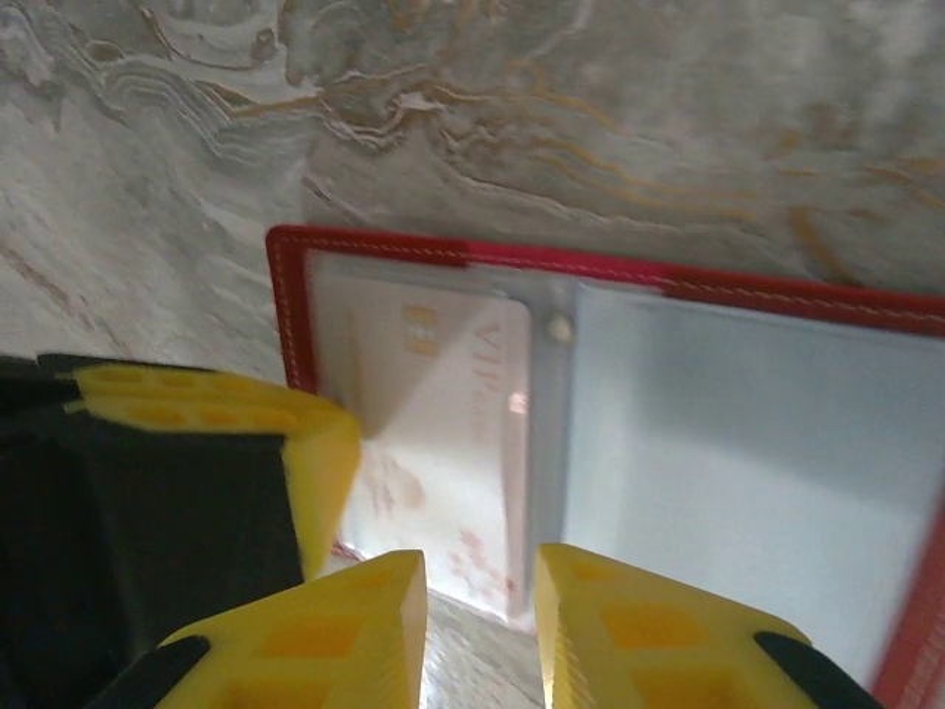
Query: The white card at <424, 362> — how much sideways and how much up or down to line up, in inches? Answer in JSON. Use signs: + is right and up.
Result: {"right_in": -0.5, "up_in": 0.5}
Query: how much the gripper must go left-right, up-down and front-back for touching the wallet at <730, 435>, in inches? Answer in JSON. Count right and up and forward as positive.
Result: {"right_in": 1.9, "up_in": 0.5, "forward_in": 0.9}
Query: how far do the fingers have to go forward to get to the white card at <424, 362>
(in inches) Answer in JSON.
Result: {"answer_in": 2.1}
